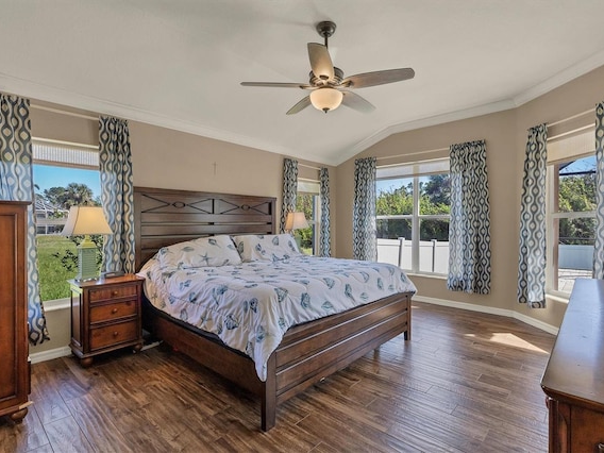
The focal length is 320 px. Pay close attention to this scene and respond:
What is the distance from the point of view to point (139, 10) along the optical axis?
7.84 feet

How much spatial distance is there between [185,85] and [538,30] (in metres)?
3.36

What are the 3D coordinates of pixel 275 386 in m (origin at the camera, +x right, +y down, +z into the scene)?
(-0.17, 1.04, 2.08)

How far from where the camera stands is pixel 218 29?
2.66 m

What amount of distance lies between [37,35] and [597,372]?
3.73m

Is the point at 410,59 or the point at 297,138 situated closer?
the point at 410,59

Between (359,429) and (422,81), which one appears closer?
(359,429)

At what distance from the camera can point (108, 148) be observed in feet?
10.8

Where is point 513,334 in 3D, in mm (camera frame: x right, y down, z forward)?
(2447, 1250, 3676)

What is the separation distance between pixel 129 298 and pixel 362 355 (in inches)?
89.4

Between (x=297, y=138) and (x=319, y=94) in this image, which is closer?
(x=319, y=94)

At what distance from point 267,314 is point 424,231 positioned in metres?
4.05

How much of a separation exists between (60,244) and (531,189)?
210 inches

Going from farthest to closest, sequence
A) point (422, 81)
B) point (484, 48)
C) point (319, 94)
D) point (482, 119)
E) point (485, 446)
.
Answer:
1. point (482, 119)
2. point (422, 81)
3. point (484, 48)
4. point (319, 94)
5. point (485, 446)

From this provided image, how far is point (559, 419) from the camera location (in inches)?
27.4

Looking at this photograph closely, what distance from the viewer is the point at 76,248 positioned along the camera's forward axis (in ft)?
11.1

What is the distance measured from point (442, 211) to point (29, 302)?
5323mm

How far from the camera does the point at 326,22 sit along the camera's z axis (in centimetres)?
257

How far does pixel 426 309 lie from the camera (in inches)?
186

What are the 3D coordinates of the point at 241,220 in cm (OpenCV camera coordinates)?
(-87, -9, 461)

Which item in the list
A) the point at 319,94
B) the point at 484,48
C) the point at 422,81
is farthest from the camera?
the point at 422,81

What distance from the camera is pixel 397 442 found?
189 centimetres

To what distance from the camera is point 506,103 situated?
4284 mm
